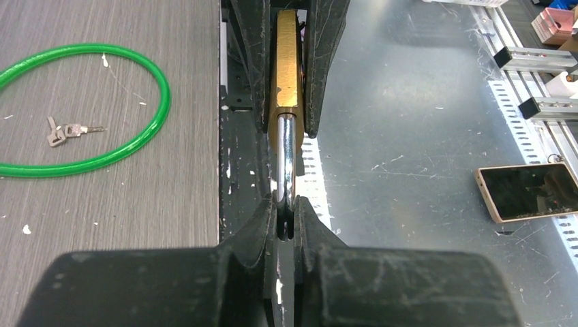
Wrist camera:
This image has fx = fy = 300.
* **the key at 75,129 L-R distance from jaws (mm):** 250 left
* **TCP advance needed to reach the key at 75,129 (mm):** 173
